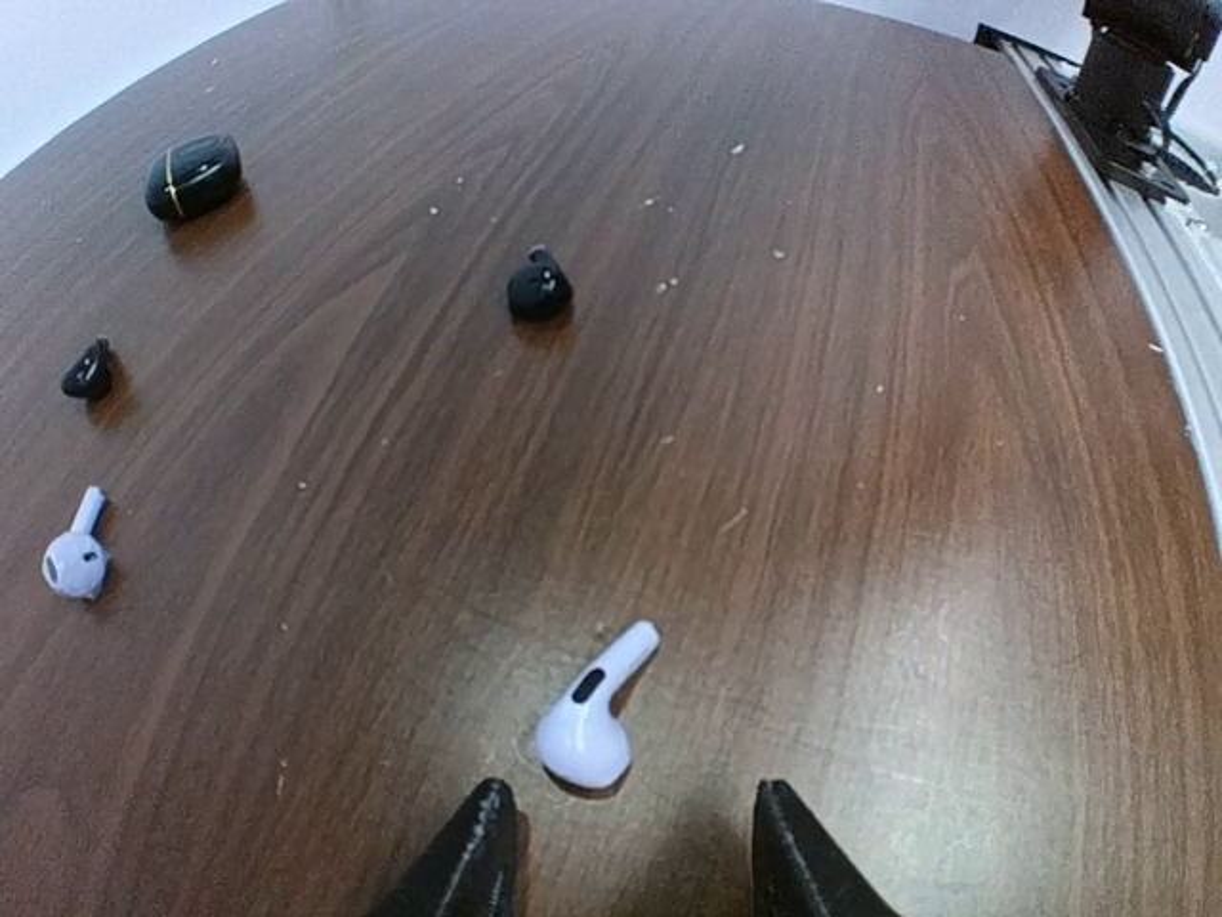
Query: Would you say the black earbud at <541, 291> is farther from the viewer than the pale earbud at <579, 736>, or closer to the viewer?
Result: farther
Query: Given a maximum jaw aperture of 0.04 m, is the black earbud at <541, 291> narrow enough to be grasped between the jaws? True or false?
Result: true
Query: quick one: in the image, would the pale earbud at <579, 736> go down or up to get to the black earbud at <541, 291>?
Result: up
